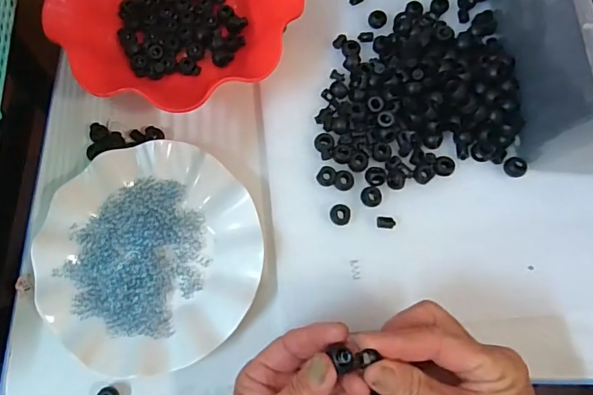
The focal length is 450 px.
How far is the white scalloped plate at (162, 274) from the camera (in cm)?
37.8
